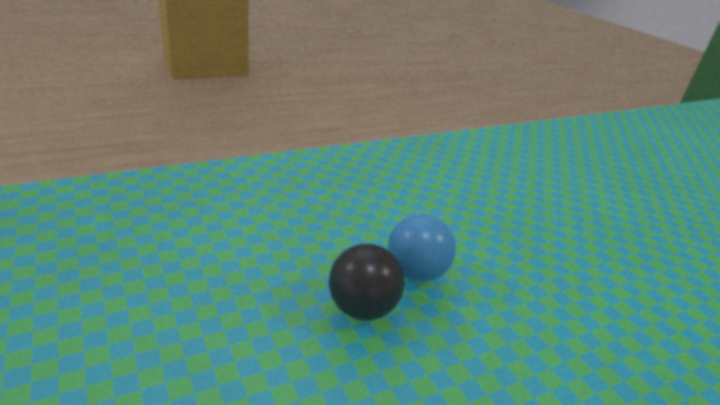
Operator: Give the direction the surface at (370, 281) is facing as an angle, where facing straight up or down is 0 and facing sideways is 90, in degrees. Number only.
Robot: 48
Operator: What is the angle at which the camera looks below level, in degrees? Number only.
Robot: 32
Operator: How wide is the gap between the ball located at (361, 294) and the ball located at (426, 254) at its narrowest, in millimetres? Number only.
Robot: 7
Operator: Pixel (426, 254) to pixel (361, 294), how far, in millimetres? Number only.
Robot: 49
